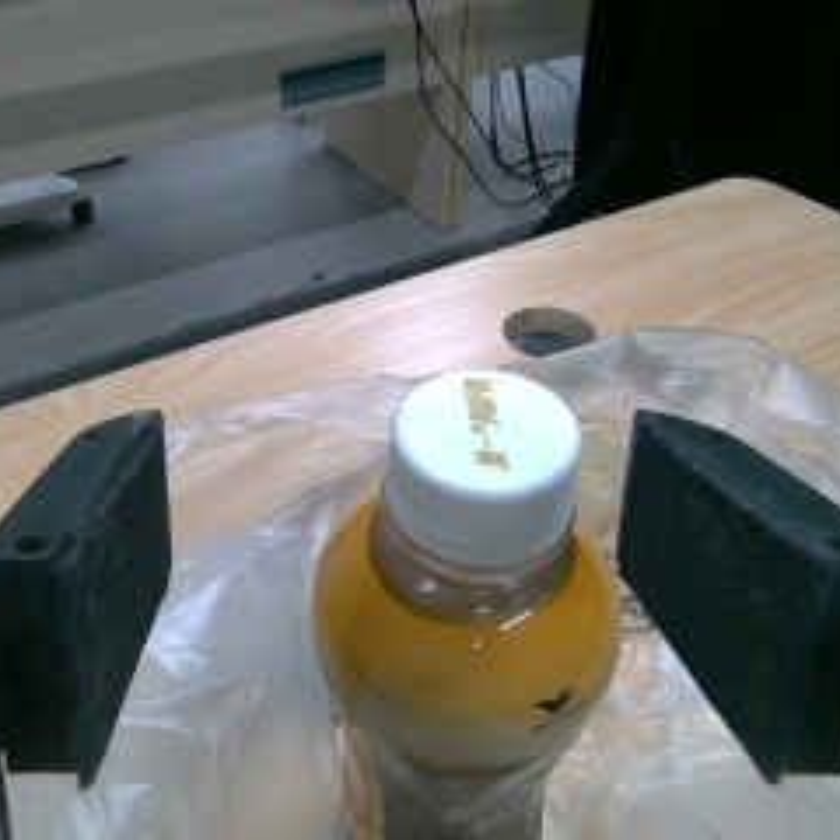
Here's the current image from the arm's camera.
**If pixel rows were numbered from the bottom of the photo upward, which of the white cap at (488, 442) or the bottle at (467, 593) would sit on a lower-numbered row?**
the bottle

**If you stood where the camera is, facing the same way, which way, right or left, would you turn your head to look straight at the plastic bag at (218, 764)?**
left

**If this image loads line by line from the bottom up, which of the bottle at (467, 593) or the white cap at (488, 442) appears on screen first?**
the bottle

